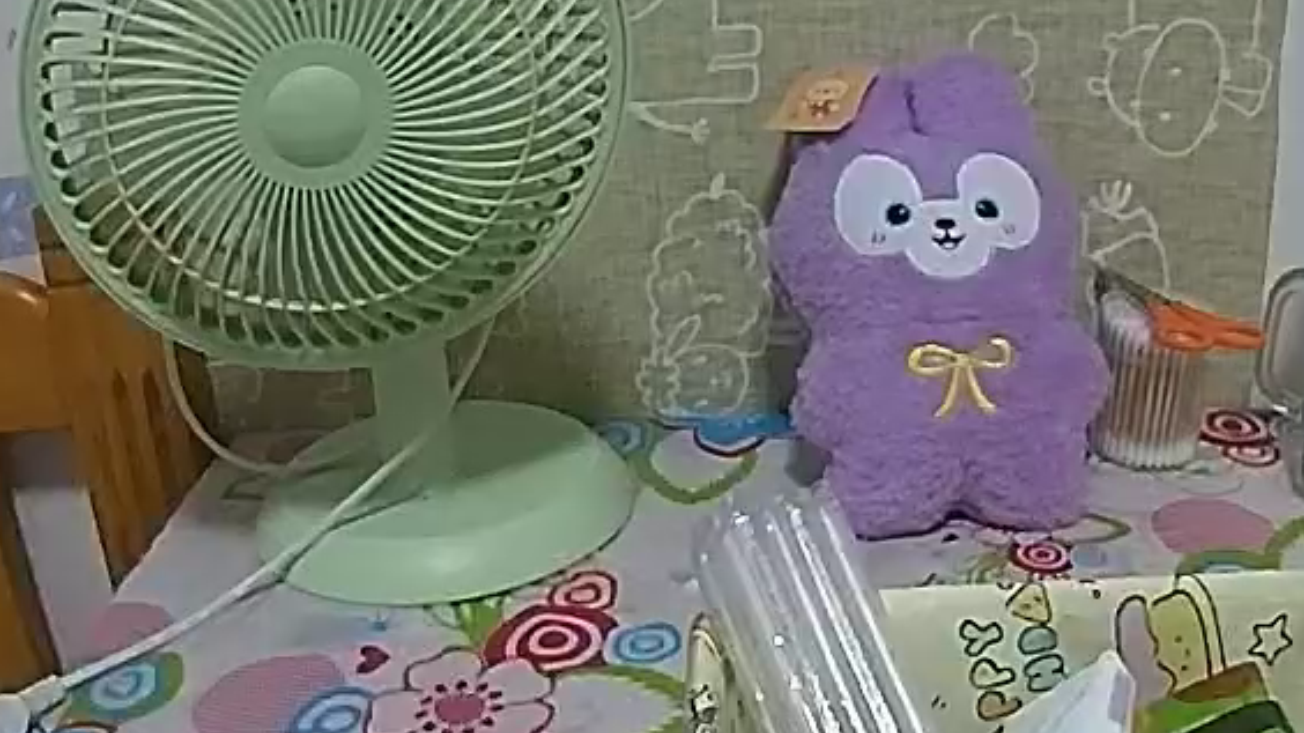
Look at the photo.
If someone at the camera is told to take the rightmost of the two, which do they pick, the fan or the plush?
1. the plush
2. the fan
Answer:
1
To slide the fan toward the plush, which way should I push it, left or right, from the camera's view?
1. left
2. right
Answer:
2
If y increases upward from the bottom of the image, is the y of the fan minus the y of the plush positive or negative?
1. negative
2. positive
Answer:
2
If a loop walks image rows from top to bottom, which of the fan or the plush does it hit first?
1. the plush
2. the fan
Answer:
2
